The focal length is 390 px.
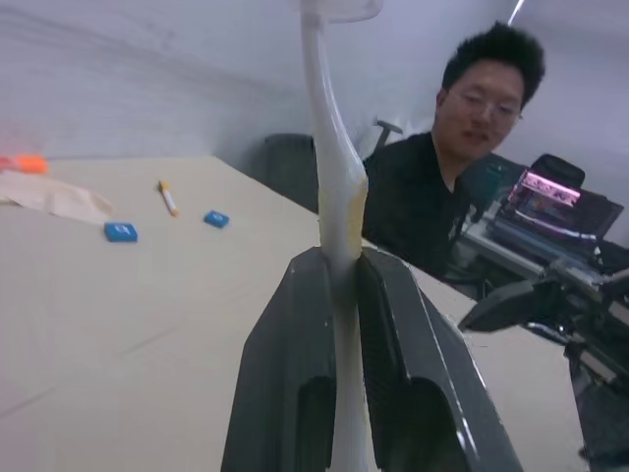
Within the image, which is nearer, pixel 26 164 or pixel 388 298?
pixel 388 298

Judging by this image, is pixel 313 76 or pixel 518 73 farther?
pixel 518 73

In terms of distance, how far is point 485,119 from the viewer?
0.808 metres

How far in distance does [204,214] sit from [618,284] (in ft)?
1.654

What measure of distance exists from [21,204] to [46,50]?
0.726 feet

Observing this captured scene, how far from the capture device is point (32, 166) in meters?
0.520

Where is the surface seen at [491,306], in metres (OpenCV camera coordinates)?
(0.115, 0.045, 0.250)

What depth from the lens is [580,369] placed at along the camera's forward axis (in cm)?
23.1

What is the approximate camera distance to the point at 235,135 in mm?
857

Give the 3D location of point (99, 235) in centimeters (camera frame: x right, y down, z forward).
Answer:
(-24.7, -0.2, 44.3)

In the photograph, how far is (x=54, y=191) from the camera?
0.488 meters

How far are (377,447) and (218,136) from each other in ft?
2.717

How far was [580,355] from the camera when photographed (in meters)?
0.231

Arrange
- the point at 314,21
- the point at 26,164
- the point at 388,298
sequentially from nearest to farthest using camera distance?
1. the point at 388,298
2. the point at 314,21
3. the point at 26,164

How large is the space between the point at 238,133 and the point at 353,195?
0.819 m

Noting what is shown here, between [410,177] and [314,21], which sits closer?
[314,21]

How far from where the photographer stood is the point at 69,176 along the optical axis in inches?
21.12

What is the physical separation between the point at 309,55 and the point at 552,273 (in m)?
0.228

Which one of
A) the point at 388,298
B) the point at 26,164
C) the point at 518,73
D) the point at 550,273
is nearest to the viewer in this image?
the point at 388,298

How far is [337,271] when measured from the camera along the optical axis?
92 millimetres

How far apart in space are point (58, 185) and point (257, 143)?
48.6 cm

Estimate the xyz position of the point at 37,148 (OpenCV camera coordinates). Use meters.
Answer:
(-0.400, -0.128, 0.552)

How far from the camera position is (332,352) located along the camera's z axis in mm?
61
